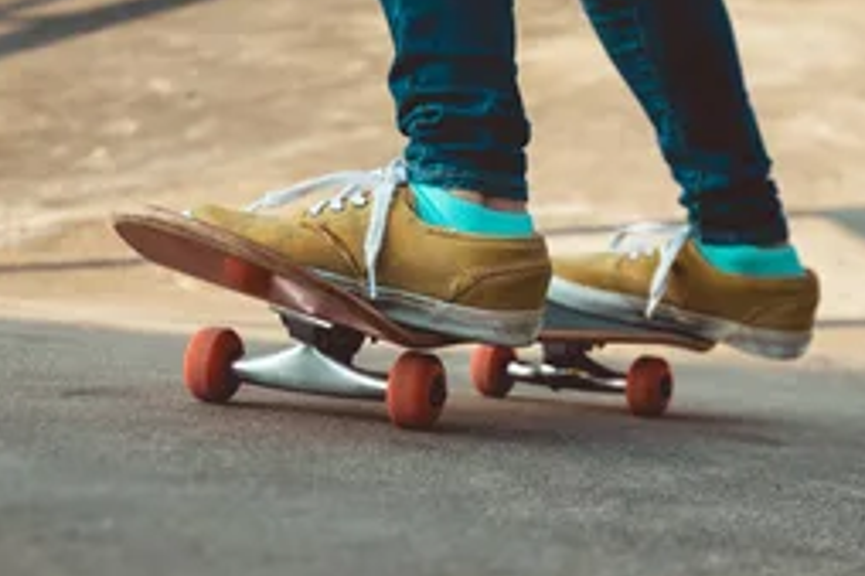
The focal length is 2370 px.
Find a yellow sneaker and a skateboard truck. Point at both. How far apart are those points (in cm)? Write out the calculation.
Yellow sneaker: at (400, 253), depth ≈ 173.3 cm
Skateboard truck: at (318, 369), depth ≈ 184.3 cm
Difference in the image plane ≈ 10.5 cm
Depth difference = 184.3 − 173.3 = 11.0 cm
Distance = √(difference in the image plane² + depth difference²) = √(10.5² + 11.0²) = 15.2 cm
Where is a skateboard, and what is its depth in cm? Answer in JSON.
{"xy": [359, 325], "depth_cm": 175.7}
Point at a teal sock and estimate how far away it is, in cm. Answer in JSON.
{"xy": [468, 213], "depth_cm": 173.5}
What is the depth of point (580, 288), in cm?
207.2
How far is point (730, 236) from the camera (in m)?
2.08
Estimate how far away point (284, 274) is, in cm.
172.0
